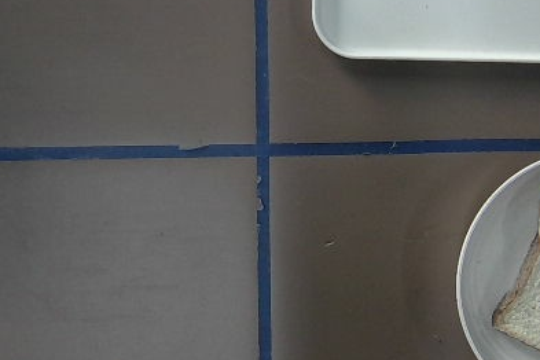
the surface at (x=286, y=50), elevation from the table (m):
0.000
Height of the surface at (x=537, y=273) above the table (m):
0.017
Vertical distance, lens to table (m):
0.490
